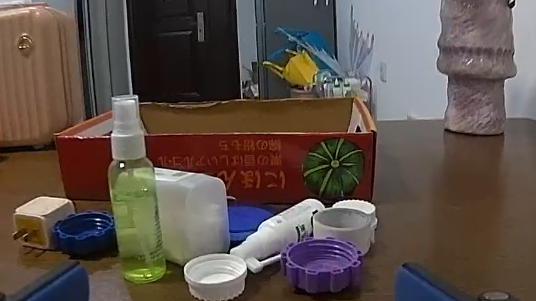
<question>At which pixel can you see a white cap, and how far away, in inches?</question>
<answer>214,274, 12in</answer>
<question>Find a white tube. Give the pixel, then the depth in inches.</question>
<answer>282,226, 14in</answer>
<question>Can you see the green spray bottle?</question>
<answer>Yes.</answer>
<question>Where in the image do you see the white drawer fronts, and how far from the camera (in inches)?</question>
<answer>Not visible.</answer>
